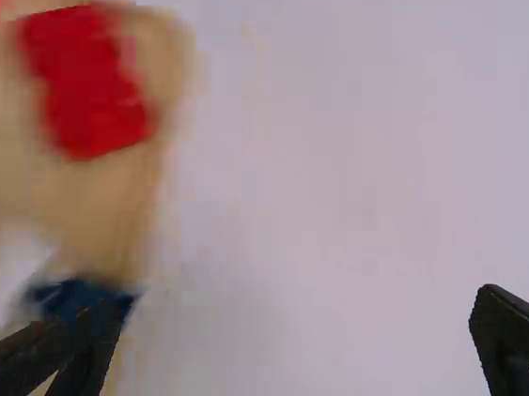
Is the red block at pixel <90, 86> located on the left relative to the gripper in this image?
Yes
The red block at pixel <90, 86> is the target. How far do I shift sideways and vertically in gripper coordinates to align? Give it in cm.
12.7 left, 2.2 up
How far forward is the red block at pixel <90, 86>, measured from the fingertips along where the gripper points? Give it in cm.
15.7
